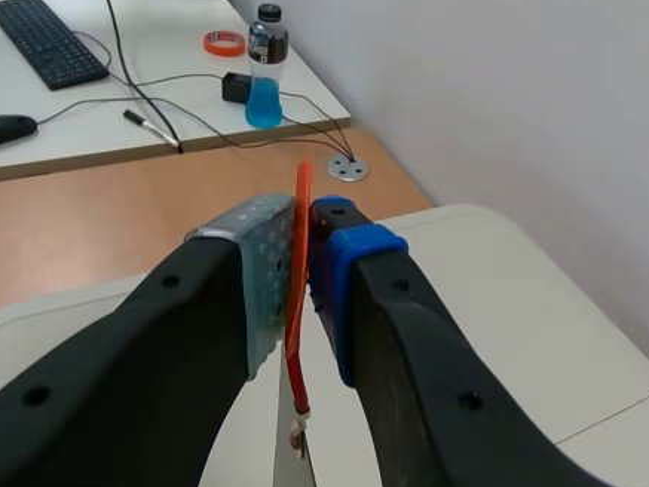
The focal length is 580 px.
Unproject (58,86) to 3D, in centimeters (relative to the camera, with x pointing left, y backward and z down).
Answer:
(48.4, -106.6, -28.7)

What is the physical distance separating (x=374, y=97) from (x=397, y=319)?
1.036m

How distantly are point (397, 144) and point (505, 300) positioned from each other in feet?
1.820

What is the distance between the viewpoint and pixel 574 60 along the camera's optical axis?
660 millimetres

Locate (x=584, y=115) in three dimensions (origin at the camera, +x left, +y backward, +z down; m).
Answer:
(-0.311, -0.668, -0.154)

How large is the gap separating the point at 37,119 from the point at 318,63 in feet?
1.847

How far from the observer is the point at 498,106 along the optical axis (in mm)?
792

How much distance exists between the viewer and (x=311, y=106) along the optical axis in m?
1.131

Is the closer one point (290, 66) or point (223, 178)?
point (223, 178)

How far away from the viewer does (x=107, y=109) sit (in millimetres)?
1043

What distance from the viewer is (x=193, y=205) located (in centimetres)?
90.4

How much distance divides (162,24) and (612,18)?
1.021 metres

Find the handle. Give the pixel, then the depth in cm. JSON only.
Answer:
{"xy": [299, 253], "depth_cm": 12.5}

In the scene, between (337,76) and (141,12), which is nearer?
(337,76)

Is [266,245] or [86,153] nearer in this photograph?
[266,245]

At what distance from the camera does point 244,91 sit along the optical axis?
1089mm

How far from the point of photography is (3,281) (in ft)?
2.490

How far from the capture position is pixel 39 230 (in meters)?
0.828
